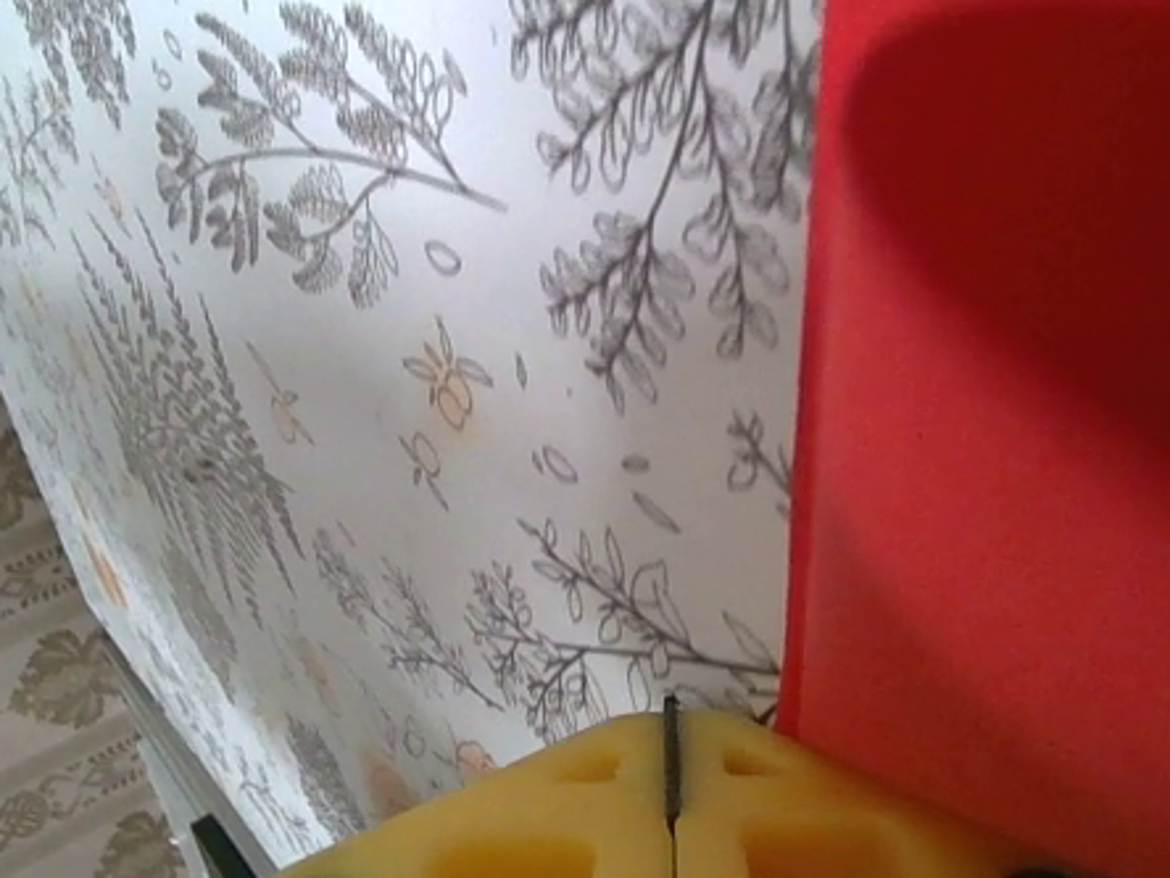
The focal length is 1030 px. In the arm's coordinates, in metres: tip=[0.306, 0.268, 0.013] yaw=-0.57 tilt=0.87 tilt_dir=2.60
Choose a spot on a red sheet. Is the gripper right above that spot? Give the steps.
Red sheet: pixel (1147, 504)
Where the gripper would land: (702, 738)
Error right in the picture ≈ 0.034 m
Error up in the picture ≈ 0.043 m
Picture right, in the arm's axes = (cos(yaw), sin(yaw)) = (cos(-0.57), sin(-0.57)) = (0.842, -0.540)
Picture up, in the arm's axes = (-sin(yaw), cos(yaw)) = (0.540, 0.842)
Move = error right × picture right + error up × picture up = 0.034 × (0.842, -0.540) + 0.043 × (0.540, 0.842) = (0.052, 0.018) m
Goal = tip + move = (0.306, 0.268) + (0.052, 0.018) = (0.358, 0.286) m
Length of the move = √(0.052² + 0.018²) = 0.055 m
Lined up (within 0.02 m)? 0.055 ≥ 0.02, so no
